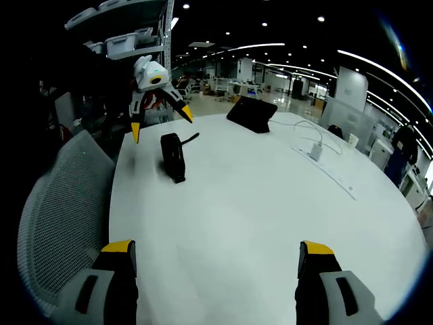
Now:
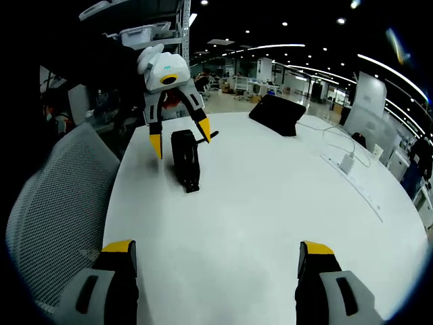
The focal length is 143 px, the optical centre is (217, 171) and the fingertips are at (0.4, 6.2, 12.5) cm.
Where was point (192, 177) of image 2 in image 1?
[179, 173]
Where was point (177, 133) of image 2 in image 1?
[165, 136]
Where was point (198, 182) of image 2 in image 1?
[184, 174]
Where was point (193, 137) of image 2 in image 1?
[178, 138]
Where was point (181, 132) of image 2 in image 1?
[168, 135]
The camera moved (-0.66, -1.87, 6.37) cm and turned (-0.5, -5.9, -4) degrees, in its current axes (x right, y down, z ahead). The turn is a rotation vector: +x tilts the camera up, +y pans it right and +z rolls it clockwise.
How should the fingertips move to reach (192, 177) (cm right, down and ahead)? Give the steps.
Same point in image 1: (179, 173)
Lens distortion: small
With the camera's turn undone = (179, 173) rotated by (0.5, 5.9, 4) degrees = (194, 170)
Disparity in y = 170 - 177 = -7 px, too small to triangulate
Depth by eye: about 25.8 cm
Right of the camera = (x - centre x) * depth / focal length = (192 - 217) * 25.8 / 143 = -4.5 cm
Down from the camera = (y - centre y) * depth / focal length = (177 - 171) * 25.8 / 143 = 1.1 cm
Offset = (right, down, depth) - fingertips = (-4.5, 1.1, 25.8) - (0.4, 6.2, 12.5) = (-4.9, -5.1, 13.3) cm
If I closed now, would that point be between the fingertips? no
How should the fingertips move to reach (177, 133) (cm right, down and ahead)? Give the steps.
Same point in image 1: (165, 136)
Lens distortion: small
With the camera's turn undone = (165, 136) rotated by (0.5, 5.9, 4) degrees = (184, 133)
Disparity in x = 184 - 177 = 7 px, too small to triangulate
Depth by eye: about 26.1 cm
Right of the camera: about -7.7 cm
Down from the camera: about -7.3 cm
Offset = (right, down, depth) - fingertips = (-7.7, -7.3, 26.1) - (0.4, 6.2, 12.5) = (-8.1, -13.5, 13.6) cm
If I closed now, would that point be between the fingertips? no
